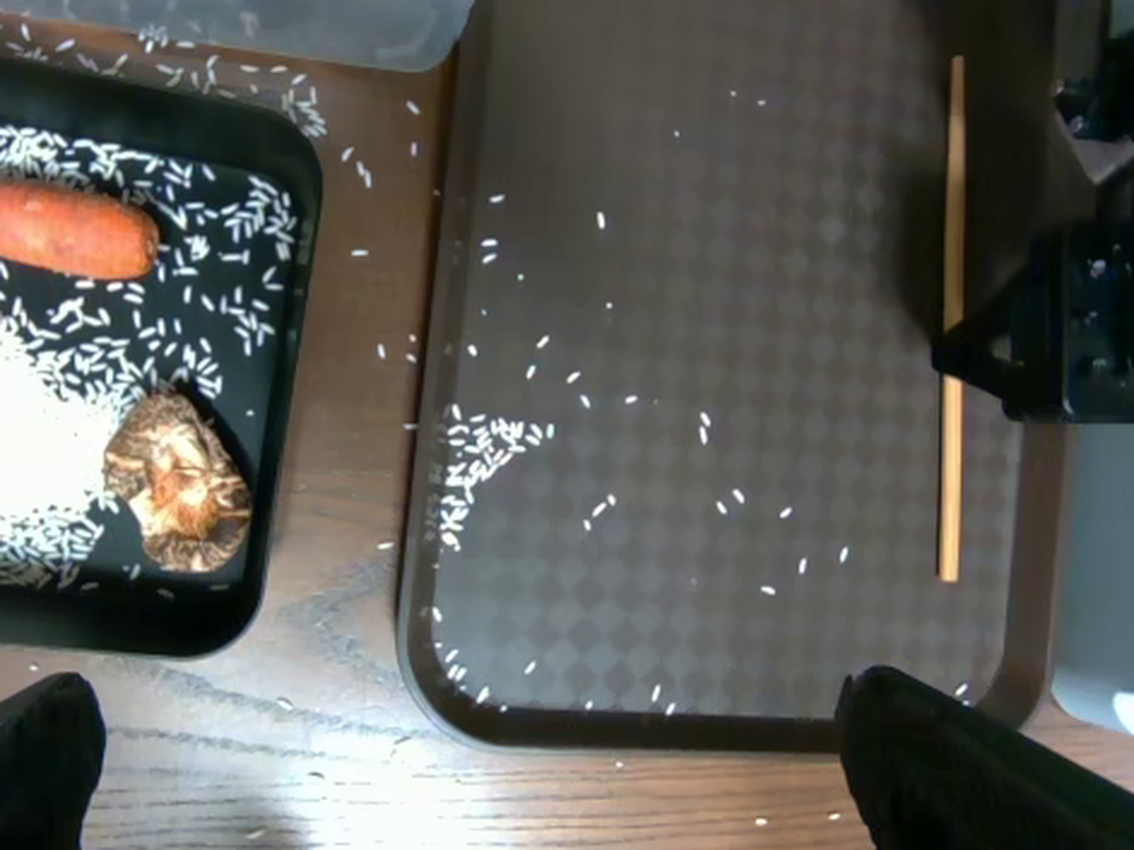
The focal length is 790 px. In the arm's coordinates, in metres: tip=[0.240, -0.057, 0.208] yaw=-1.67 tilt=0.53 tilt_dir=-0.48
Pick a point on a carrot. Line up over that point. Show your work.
Carrot: at (46, 227)
Spot straight below the gripper: (352, 535)
Offset right in the image ≈ -0.105 m
Offset up in the image ≈ 0.106 m
Image right, in the arm's axes = (cos(yaw), sin(yaw)) = (cos(-1.67), sin(-1.67)) = (-0.099, -0.995)
Image up, in the arm's axes = (-sin(yaw), cos(yaw)) = (0.995, -0.099)
Move = offset right * image right + offset up * image up = -0.105 * (-0.099, -0.995) + 0.106 * (0.995, -0.099) = (0.116, 0.094) m
Target = tip + move = (0.240, -0.057) + (0.116, 0.094) = (0.356, 0.037) m
Distance to move = sqrt(0.116^2 + 0.094^2) = 0.149 m
Lined up already (within 0.02 m)? 0.149 >= 0.02, so no
